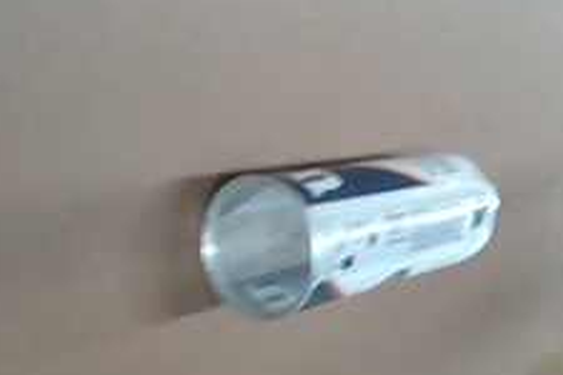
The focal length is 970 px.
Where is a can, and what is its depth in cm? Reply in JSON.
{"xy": [349, 231], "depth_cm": 50.9}
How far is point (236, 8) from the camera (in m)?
0.497
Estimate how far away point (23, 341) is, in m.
0.440
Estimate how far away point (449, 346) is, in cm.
79.2
